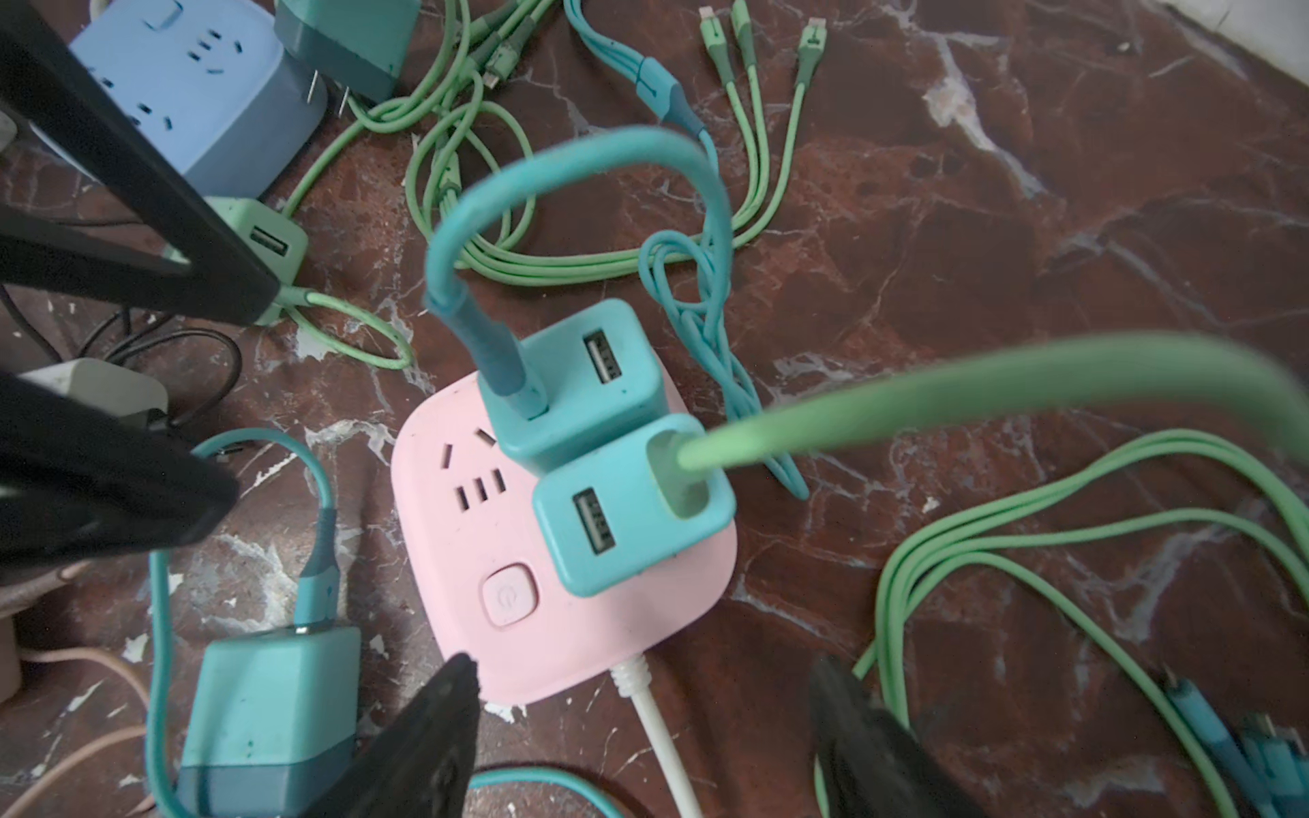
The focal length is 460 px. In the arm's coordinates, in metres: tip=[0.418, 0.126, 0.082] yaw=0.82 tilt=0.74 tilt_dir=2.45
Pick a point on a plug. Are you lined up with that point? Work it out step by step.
Plug: at (620, 506)
Where the gripper would land if lowered straight down: (642, 636)
Offset right in the picture ≈ -0.002 m
Offset up in the picture ≈ 0.031 m
Picture right, in the arm's axes = (cos(yaw), sin(yaw)) = (cos(0.82), sin(0.82)) = (0.682, 0.731)
Picture up, in the arm's axes = (-sin(yaw), cos(yaw)) = (-0.731, 0.682)
Move = offset right · picture right + offset up · picture up = -0.002 · (0.682, 0.731) + 0.031 · (-0.731, 0.682) = (-0.024, 0.020) m
New position = tip + move = (0.418, 0.126) + (-0.024, 0.020) = (0.394, 0.146) m
Distance to move = √((-0.024)² + 0.020²) = 0.031 m
Lined up (within 0.02 m)? 0.031 ≥ 0.02, so no
